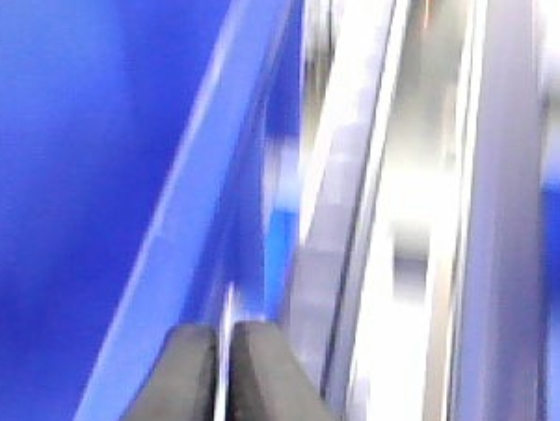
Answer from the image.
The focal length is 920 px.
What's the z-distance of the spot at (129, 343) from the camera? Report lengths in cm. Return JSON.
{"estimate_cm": 23.6}
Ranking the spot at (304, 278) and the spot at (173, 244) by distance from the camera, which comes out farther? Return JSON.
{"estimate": "spot at (304, 278)"}
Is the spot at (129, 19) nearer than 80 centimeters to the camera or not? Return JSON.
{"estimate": true}
